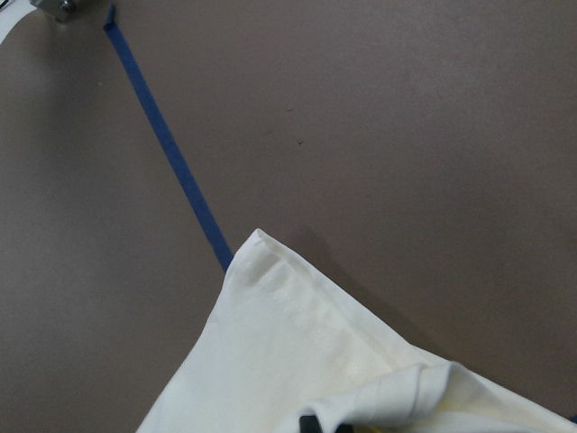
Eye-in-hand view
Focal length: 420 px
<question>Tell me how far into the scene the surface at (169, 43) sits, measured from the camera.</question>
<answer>Roughly 280 millimeters</answer>
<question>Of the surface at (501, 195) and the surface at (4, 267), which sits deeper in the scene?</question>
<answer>The surface at (4, 267)</answer>
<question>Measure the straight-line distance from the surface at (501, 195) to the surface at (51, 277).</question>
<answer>Roughly 291 millimeters</answer>
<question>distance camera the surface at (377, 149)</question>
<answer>Roughly 226 millimeters</answer>
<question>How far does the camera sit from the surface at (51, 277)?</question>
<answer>Roughly 294 millimeters</answer>
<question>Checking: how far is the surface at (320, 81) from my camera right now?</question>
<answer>Roughly 241 millimeters</answer>
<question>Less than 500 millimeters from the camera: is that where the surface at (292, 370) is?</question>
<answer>Yes</answer>
